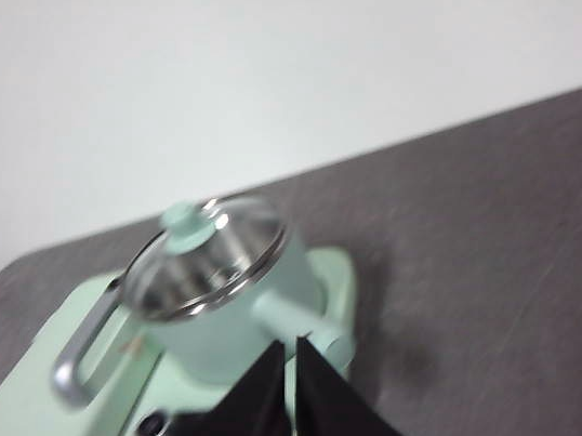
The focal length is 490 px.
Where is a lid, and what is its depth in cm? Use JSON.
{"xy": [215, 246], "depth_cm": 40.8}
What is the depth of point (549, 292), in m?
0.410
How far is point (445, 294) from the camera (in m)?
0.456
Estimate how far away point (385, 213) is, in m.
0.604
